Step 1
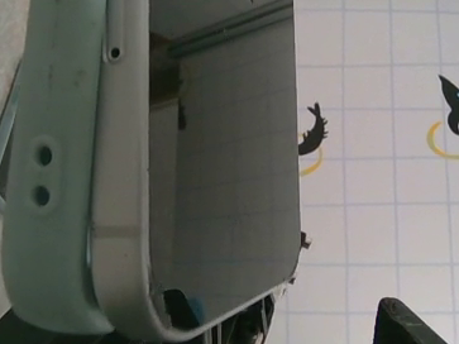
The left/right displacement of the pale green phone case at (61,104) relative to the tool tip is 1 inch left.
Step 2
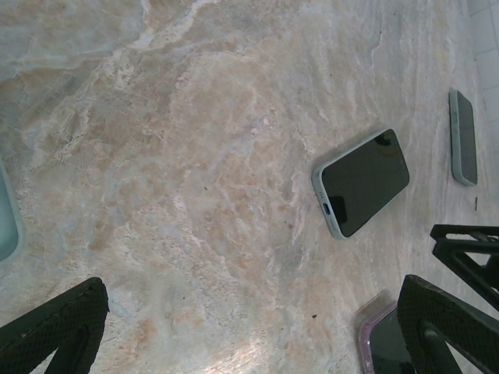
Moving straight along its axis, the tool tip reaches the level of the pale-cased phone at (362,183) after 8 inches.
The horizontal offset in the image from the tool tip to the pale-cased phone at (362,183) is 4 inches right.
